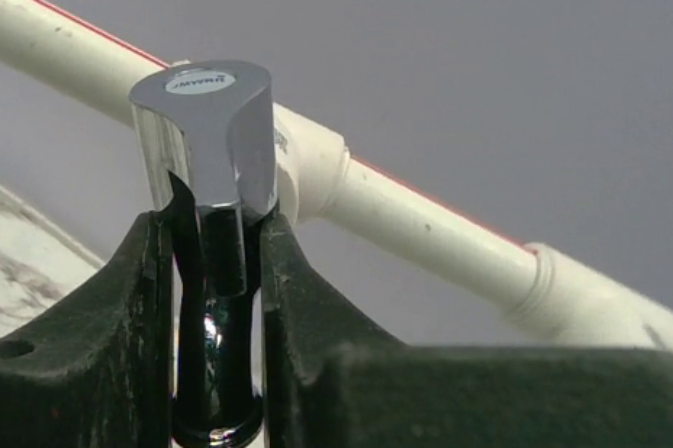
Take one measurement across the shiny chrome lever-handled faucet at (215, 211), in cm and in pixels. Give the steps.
Real size ≈ 7.5 cm
Edge pixels: (197, 63), (245, 444)
Size in pixels = √((245 - 197)² + (444 - 63)²) = 384 px
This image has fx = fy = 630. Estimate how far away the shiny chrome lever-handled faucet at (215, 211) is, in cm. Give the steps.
Depth = focal length × real size / size in pixels = 630 × 7.5 / 384 = 12.3 cm
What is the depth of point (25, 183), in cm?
75.4
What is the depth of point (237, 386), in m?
0.119
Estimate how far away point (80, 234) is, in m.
0.741
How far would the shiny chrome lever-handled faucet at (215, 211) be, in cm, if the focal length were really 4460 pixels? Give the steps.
Depth = focal length × real size / size in pixels = 4460 × 7.5 / 384 = 87.1 cm
